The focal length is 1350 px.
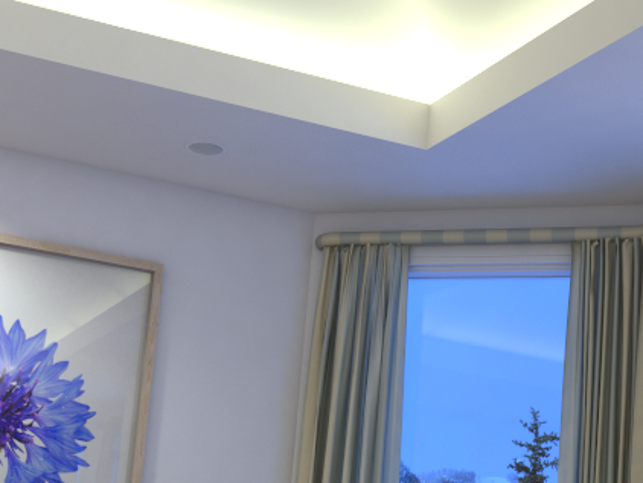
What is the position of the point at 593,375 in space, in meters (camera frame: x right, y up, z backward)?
(0.91, -0.45, -4.58)

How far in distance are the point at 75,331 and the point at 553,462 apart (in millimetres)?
1701

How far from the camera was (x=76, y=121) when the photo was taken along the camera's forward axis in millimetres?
4348

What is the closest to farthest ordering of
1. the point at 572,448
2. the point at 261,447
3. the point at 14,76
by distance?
the point at 14,76 < the point at 572,448 < the point at 261,447

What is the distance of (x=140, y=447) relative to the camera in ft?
15.0

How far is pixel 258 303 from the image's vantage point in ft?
16.1

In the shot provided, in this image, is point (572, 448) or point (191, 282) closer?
point (572, 448)

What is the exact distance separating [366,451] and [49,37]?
178 centimetres

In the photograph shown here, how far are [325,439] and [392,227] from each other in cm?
81

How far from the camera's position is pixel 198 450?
4.70 m

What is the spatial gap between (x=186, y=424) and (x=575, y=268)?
1439 millimetres

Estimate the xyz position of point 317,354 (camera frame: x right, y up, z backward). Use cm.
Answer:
(-1, -41, -488)

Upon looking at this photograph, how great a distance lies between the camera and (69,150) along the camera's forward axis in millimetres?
4618

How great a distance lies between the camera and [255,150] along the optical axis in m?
4.48

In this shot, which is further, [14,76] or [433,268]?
[433,268]

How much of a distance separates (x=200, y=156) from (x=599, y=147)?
1.29 m

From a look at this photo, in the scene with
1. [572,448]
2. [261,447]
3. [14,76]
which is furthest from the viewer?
[261,447]

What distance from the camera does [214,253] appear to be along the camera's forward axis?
16.0ft

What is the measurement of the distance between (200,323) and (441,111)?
116cm

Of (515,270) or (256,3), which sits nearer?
(256,3)

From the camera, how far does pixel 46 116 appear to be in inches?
170

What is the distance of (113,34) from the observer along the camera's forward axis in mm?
3997

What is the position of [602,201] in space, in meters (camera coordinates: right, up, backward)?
(0.95, 0.13, -4.72)
